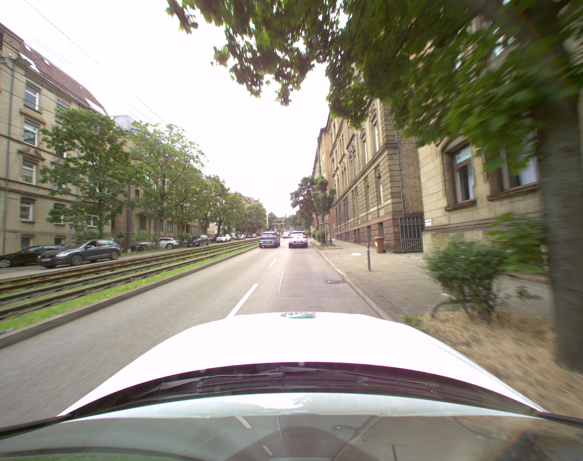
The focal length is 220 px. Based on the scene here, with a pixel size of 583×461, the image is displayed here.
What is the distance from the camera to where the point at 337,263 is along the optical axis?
380 inches

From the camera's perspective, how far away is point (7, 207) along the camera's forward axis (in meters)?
17.5

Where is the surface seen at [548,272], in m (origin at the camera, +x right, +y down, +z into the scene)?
(2.23, 0.38, 1.92)

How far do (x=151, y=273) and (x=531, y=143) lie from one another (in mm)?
10374

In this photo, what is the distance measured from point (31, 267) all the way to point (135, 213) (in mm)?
17643

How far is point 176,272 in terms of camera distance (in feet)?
26.2

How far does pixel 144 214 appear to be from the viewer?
32.7m

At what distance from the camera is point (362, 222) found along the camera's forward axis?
17.8 metres

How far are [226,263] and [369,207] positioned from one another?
11140 millimetres

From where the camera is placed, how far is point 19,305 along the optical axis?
5228 millimetres

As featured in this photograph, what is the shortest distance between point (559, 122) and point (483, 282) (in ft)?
6.68

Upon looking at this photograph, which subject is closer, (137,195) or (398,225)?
(398,225)

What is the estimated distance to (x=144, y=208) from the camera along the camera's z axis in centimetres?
2878

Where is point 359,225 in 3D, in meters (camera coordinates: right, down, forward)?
(5.33, -0.33, 18.30)

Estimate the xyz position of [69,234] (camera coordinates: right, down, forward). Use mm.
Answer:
(-22964, 567, 22120)

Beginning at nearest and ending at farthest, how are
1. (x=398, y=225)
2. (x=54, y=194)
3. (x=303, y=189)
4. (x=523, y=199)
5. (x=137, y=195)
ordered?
(x=523, y=199)
(x=398, y=225)
(x=54, y=194)
(x=303, y=189)
(x=137, y=195)

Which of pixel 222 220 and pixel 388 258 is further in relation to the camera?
pixel 222 220

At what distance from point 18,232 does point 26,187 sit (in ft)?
12.7

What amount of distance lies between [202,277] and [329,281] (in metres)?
4.28

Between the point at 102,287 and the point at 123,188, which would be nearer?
the point at 102,287

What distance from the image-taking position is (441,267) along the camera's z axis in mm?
2963

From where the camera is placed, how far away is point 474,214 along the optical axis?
6.45 meters

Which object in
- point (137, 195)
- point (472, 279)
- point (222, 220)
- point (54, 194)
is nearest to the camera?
point (472, 279)
